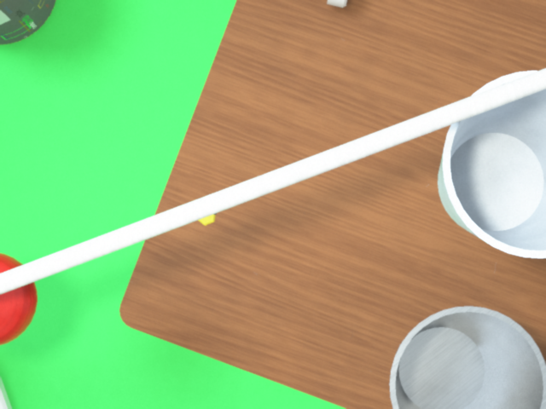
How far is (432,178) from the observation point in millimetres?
598

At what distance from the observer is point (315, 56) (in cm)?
60.4

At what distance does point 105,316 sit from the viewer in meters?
0.593

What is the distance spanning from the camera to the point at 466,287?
59.3 cm

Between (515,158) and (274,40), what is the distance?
0.189 metres

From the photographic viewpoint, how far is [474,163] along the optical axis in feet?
1.594

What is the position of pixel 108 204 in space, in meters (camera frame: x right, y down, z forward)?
(-0.103, 0.000, 0.598)

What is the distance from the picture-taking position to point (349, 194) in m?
0.598

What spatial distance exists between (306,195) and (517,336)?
0.159 metres

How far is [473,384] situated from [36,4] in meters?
0.351

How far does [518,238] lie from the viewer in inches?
17.70

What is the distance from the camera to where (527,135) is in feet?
1.562

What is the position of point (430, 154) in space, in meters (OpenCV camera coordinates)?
(0.099, -0.031, 0.599)

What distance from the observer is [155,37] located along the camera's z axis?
606mm

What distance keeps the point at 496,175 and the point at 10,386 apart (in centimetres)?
32.1

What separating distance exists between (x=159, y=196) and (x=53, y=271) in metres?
0.224

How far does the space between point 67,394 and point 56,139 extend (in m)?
0.159

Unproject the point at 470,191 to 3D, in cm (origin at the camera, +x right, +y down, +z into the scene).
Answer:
(10.0, -0.7, 48.5)
